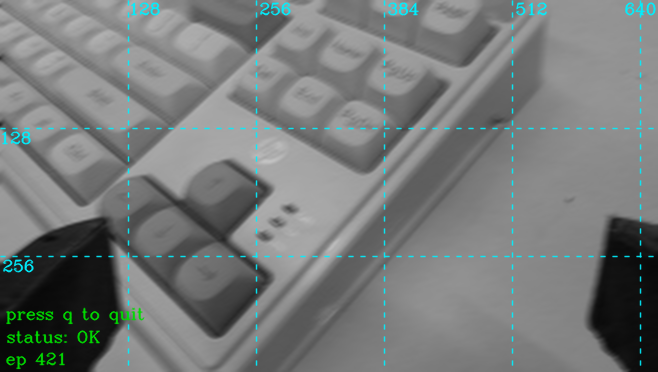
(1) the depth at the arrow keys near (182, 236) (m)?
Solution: 0.124 m
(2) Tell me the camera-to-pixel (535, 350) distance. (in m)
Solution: 0.123 m
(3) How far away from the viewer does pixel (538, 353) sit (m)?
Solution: 0.122 m
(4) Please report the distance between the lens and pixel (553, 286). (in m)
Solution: 0.132 m
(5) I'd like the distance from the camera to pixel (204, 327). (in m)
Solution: 0.115 m
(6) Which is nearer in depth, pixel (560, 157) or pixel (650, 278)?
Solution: Pixel (650, 278)
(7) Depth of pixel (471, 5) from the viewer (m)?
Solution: 0.146 m
